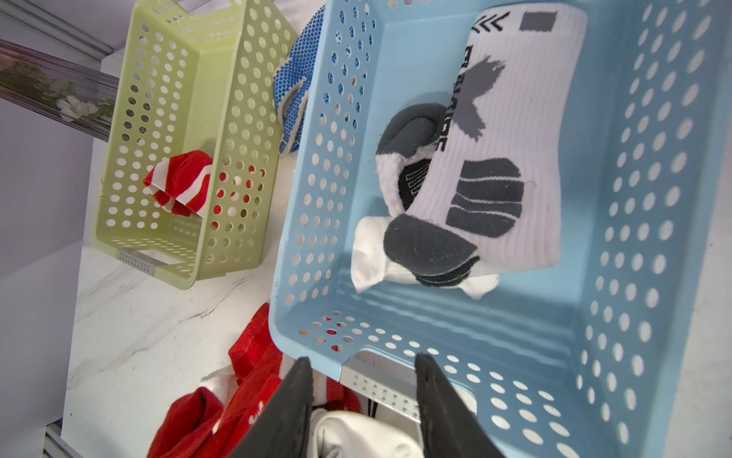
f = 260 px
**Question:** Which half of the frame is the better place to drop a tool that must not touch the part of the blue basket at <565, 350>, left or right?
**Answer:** left

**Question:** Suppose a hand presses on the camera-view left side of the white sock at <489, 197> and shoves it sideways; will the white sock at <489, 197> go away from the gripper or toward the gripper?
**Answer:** away from the gripper

